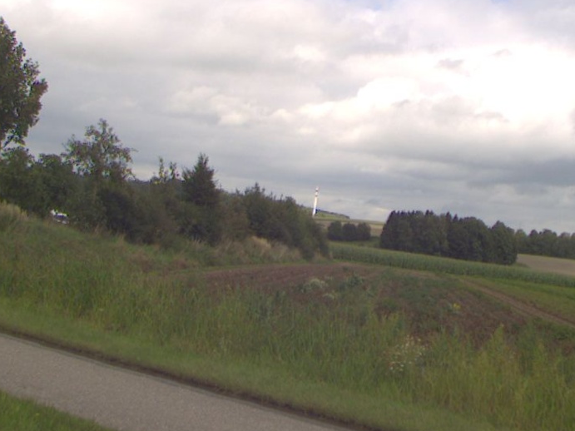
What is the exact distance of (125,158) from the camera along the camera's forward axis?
39.8 m

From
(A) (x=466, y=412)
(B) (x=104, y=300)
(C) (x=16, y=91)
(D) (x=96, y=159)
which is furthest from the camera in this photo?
(D) (x=96, y=159)

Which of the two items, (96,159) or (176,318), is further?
(96,159)

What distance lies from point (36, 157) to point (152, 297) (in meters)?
44.2

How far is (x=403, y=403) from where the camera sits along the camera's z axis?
906cm

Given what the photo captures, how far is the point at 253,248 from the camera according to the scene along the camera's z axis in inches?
2641

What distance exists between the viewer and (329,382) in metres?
9.77

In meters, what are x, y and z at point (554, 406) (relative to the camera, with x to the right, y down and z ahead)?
(2.92, 2.01, 8.84)

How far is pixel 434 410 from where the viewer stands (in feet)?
29.1

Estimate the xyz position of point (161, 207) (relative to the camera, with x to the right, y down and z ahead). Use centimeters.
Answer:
(-684, -38, 4470)

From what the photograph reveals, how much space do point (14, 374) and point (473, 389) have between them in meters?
4.96

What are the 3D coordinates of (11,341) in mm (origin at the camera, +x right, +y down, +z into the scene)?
(-3623, 1596, 10759)

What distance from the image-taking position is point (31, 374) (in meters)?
8.56

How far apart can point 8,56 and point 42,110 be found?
2.21 m

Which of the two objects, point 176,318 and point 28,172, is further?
point 28,172

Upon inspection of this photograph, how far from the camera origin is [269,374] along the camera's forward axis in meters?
9.67

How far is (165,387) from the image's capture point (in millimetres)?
8919

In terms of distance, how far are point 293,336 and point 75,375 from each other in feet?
10.3

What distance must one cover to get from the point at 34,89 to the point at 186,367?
24.4 meters

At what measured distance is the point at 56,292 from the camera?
13.6m

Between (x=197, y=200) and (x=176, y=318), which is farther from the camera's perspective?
(x=197, y=200)

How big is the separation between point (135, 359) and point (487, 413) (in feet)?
14.1

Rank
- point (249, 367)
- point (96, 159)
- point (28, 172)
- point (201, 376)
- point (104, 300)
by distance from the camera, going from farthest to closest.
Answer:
point (28, 172)
point (96, 159)
point (104, 300)
point (249, 367)
point (201, 376)
